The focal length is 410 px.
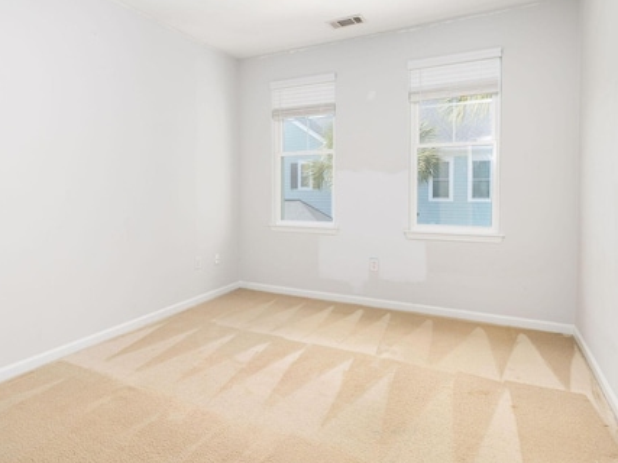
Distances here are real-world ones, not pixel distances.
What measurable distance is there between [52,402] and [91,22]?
8.38 ft

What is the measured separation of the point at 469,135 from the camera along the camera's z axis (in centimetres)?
370

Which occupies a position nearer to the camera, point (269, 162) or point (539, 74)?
point (539, 74)

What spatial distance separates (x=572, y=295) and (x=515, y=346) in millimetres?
702

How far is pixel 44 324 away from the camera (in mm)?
2702

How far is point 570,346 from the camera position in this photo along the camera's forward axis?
3195 millimetres

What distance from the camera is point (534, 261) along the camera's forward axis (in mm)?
3529

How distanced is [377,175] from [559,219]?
1.53 m

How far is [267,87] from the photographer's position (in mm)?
4434

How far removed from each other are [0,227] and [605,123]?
3.65m

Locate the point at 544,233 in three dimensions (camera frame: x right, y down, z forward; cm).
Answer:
(191, 0, 348)

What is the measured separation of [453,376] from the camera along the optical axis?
106 inches

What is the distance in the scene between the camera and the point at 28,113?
8.14 ft

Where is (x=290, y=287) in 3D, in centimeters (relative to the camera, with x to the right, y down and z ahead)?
(-22, 59, 452)

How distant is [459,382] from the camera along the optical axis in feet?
8.57

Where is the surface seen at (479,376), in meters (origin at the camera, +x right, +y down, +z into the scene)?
(1.05, 0.89, 2.69)

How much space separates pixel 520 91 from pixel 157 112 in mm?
3082

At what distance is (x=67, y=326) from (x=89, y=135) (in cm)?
138

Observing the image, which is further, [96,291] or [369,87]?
[369,87]

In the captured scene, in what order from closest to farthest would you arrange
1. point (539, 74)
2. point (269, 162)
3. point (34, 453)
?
point (34, 453), point (539, 74), point (269, 162)

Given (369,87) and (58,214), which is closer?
(58,214)

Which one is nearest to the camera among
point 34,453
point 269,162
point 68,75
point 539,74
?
point 34,453

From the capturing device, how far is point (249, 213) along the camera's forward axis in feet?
15.3
